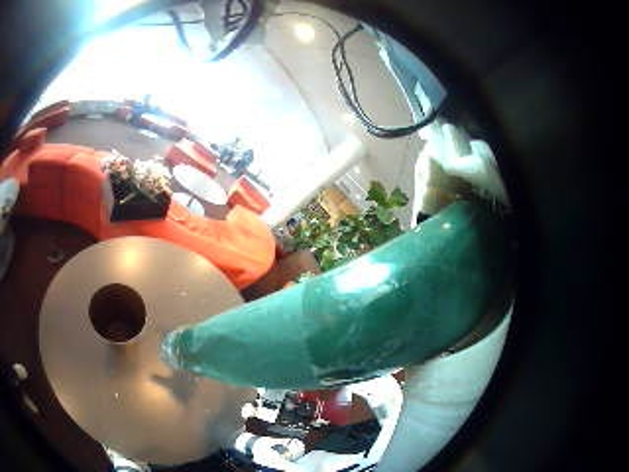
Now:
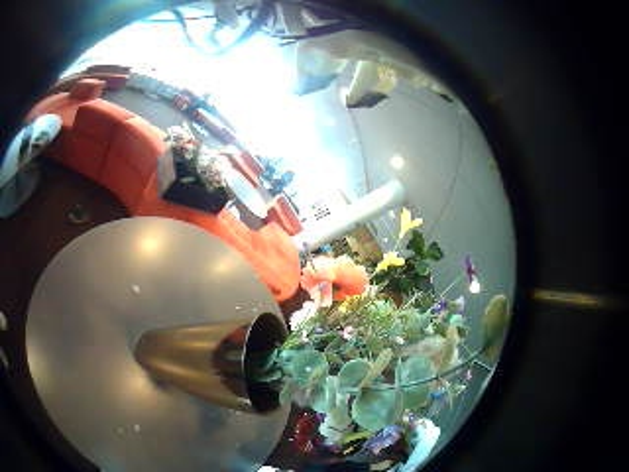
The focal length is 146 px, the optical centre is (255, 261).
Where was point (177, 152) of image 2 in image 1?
[115, 176]
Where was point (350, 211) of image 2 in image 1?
[316, 175]
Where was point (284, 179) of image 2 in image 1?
[244, 159]
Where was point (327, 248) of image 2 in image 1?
[300, 217]
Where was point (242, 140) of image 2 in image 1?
[195, 131]
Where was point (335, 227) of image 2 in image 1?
[303, 195]
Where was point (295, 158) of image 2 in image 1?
[250, 136]
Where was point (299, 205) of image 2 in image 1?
[268, 180]
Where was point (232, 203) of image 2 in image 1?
[191, 199]
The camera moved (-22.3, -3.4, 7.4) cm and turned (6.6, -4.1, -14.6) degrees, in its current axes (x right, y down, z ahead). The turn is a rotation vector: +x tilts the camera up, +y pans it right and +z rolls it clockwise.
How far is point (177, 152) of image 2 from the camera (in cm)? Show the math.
In image 1: (115, 176)
Lens distortion: too large to triangulate
Depth by eye ≈ 60.9 cm
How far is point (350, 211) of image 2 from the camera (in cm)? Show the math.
In image 1: (316, 175)
Lens distortion: too large to triangulate
Depth by eye ≈ 250.2 cm
